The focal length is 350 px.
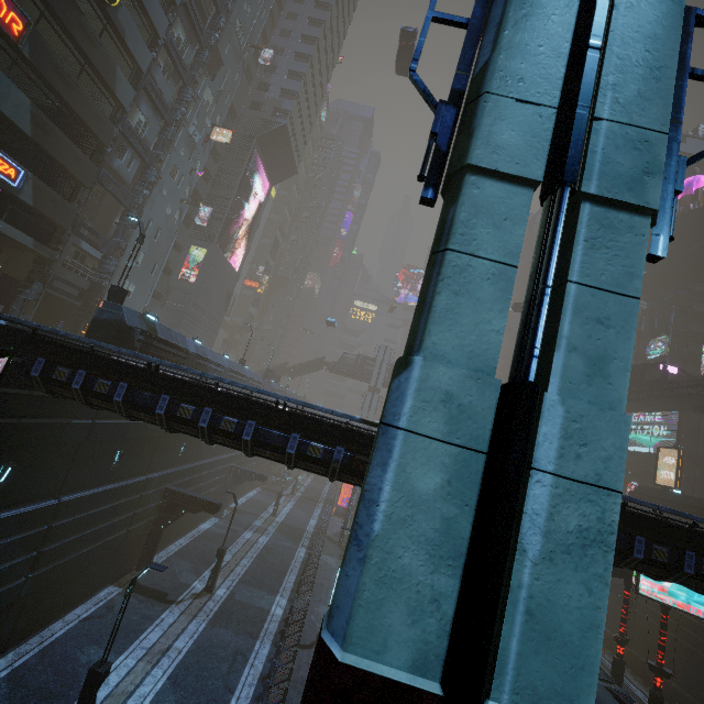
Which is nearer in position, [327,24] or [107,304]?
[107,304]

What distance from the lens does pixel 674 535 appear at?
9469 millimetres

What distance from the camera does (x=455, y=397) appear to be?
307 centimetres

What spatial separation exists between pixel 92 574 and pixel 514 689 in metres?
22.3

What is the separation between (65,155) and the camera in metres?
20.0

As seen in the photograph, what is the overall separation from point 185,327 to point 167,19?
2649 cm

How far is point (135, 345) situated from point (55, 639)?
1261 centimetres

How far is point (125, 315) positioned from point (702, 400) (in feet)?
157

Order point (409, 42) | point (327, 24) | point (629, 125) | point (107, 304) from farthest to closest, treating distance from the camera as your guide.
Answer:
1. point (327, 24)
2. point (409, 42)
3. point (107, 304)
4. point (629, 125)

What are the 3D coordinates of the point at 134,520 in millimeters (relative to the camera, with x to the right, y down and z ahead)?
(-12083, 9391, 19578)

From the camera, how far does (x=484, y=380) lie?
3098 millimetres

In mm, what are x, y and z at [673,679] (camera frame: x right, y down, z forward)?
(24908, 25334, 27250)

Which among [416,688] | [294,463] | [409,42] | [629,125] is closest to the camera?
[416,688]

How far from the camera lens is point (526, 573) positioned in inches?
110

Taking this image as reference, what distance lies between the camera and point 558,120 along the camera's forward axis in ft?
12.2

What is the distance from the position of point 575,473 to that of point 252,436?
8.80 meters

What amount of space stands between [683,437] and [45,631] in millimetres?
61250

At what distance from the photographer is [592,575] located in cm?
279

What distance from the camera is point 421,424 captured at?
3.03 meters

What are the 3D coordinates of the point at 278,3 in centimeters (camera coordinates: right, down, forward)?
(-981, -4670, 4722)

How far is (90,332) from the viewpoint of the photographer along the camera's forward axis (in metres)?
15.8

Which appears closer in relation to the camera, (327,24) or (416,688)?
(416,688)
